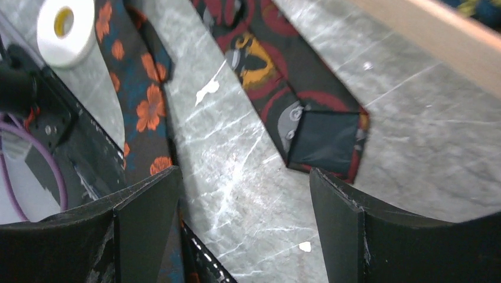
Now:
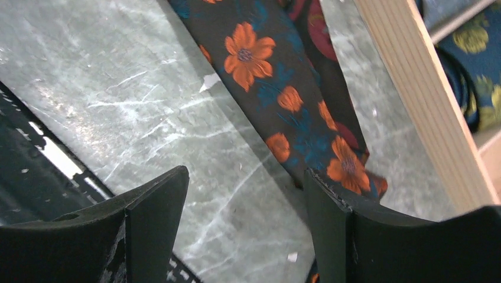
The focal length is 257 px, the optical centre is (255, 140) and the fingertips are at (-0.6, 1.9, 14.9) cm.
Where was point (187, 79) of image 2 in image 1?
[187, 99]
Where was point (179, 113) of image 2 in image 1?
[185, 125]
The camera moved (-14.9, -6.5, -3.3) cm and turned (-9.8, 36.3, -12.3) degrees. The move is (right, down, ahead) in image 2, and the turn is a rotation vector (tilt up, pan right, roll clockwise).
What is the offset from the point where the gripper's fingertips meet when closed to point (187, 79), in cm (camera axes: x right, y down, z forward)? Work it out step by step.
Match in image 1: (187, 99)
Lens distortion: small
Without the rotation = (187, 99) rotated by (9.8, -36.3, 12.3) degrees = (-50, -32)
Disparity in x = -50 - 187 = -237 px
Pixels from centre = -50 - 255 = -305 px
Depth = (focal length * move right - pixels from centre * move ahead) / disparity = (257 * (-14.9) - (-305) * (-3.3)) / (-237) = (-3829.3 - 1006.5) / (-237) = -4835.8 / (-237) = 20.4 cm
Right of the camera = (x - centre x) * depth / focal length = (187 - 255) * 20.4 / 257 = -5.4 cm
Down from the camera = (y - centre y) * depth / focal length = (79 - 140) * 20.4 / 257 = -4.8 cm
From the fingertips = (right, down, depth) - fingertips = (-5.4, -4.8, 20.4) - (-0.6, 1.9, 14.9) = (-4.8, -6.7, 5.5) cm
Between the fingers? no
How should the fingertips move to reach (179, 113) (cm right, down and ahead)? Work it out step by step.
Match in image 1: (185, 125)
Lens distortion: small
Without the rotation = (185, 125) rotated by (9.8, -36.3, 12.3) degrees = (-61, 9)
Disparity in x = -61 - 179 = -240 px
Pixels from centre = -61 - 255 = -316 px
Depth = (focal length * move right - pixels from centre * move ahead) / disparity = (257 * (-14.9) - (-316) * (-3.3)) / (-240) = (-3829.3 - 1042.8) / (-240) = -4872.1 / (-240) = 20.3 cm
Right of the camera = (x - centre x) * depth / focal length = (179 - 255) * 20.3 / 257 = -6.0 cm
Down from the camera = (y - centre y) * depth / focal length = (113 - 140) * 20.3 / 257 = -2.1 cm
From the fingertips = (right, down, depth) - fingertips = (-6.0, -2.1, 20.3) - (-0.6, 1.9, 14.9) = (-5.4, -4.0, 5.4) cm
Between the fingers? no
